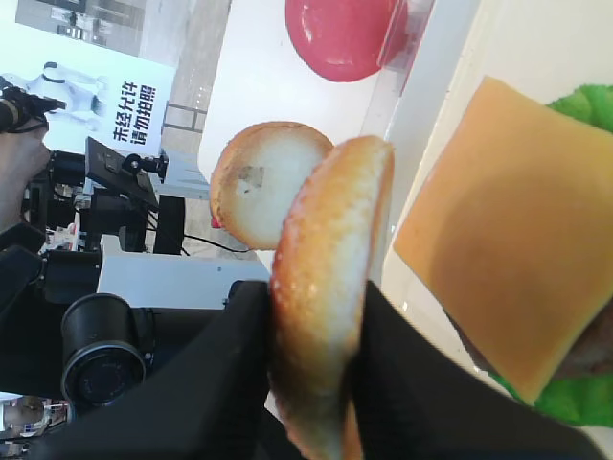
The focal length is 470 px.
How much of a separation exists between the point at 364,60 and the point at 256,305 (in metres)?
0.228

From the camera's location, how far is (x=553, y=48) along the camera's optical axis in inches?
8.45

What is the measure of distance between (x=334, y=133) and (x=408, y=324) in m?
0.301

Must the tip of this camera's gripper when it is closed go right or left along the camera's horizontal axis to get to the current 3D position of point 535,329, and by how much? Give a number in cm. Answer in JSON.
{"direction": "right", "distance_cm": 7.3}

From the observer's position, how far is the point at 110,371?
375mm

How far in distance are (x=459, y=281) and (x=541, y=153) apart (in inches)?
2.17

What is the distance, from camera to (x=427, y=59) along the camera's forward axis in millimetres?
260

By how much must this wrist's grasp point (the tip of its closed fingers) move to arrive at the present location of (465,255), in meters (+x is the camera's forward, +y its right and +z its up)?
(0.057, 0.060, 0.010)

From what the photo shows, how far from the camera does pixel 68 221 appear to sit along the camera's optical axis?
3639mm

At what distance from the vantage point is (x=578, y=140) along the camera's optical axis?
0.484ft

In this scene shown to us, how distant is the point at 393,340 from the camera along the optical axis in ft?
0.285

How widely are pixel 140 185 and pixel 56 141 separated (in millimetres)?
1664

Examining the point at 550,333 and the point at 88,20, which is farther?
the point at 88,20

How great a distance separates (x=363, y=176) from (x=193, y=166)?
1.137 m

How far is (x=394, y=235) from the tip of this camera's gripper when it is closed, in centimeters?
18.0

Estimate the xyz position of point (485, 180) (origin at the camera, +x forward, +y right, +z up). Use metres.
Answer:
(0.175, 0.066, 0.013)

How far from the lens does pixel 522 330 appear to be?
15.5 cm

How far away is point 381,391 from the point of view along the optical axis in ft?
0.260

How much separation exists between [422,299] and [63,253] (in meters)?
0.797

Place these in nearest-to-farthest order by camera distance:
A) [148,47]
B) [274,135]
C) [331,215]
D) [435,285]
[331,215] → [435,285] → [274,135] → [148,47]

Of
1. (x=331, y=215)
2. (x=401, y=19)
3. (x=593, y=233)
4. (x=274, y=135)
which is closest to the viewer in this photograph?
(x=331, y=215)

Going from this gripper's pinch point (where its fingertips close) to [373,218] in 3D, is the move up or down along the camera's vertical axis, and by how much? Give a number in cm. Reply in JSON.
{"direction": "up", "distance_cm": 2.4}

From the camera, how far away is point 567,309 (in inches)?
5.63

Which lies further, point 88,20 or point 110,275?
point 88,20

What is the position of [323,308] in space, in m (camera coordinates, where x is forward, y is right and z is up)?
(0.097, 0.003, -0.019)

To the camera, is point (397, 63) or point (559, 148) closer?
point (559, 148)

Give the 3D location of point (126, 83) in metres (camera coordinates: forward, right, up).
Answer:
(2.529, -0.980, 0.706)
